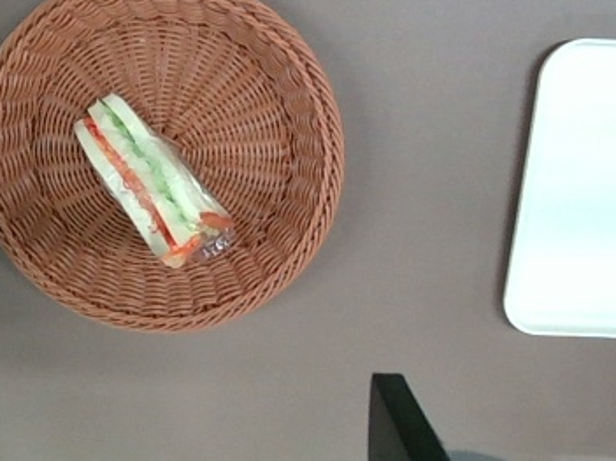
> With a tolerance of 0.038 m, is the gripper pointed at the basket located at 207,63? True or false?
False.
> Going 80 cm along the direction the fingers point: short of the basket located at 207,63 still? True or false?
False.
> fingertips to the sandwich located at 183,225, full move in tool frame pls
Left by 0.016 m, down by 0.041 m, forward by 0.310 m.
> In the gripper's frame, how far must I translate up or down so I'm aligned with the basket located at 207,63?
Up by 0.068 m.
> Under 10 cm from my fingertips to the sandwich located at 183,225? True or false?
False.
